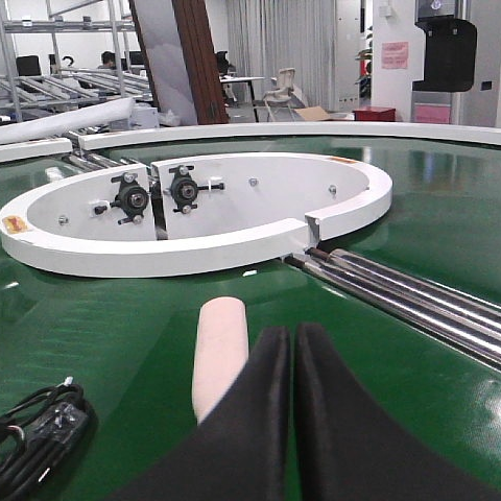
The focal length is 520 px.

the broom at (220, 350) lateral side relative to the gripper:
left
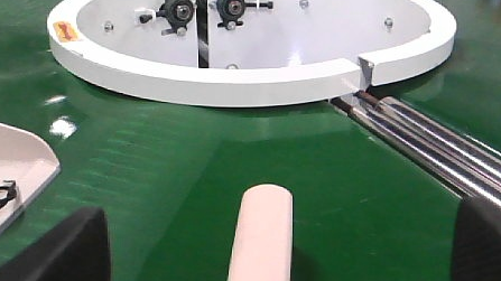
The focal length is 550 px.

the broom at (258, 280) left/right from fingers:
left: 10 millimetres
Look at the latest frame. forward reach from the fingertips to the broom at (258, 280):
166 millimetres
